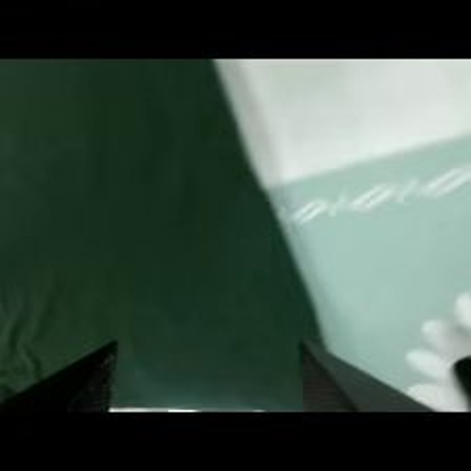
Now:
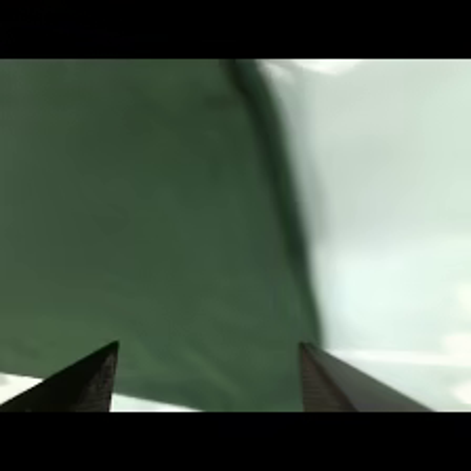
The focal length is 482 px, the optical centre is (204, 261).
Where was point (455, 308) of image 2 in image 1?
[413, 362]
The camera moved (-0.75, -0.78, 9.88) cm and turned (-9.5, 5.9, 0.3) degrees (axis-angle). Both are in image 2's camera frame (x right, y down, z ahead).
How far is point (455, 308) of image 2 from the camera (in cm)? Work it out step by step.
Same point in image 1: (413, 362)
Lens distortion: small
With the camera's turn undone = (413, 362) rotated by (9.5, -5.9, -0.3) degrees = (353, 277)
Shift in x = 353 - 455 = -102 px
Pixels from centre = 353 - 204 = 149 px
Depth = (focal length * move right - pixels from centre * move ahead) / shift = (482 * (-0.75) - 149 * 9.88) / (-102) = (-361.5 - 1472.12) / (-102) = -1833.62 / (-102) = 18.0 cm
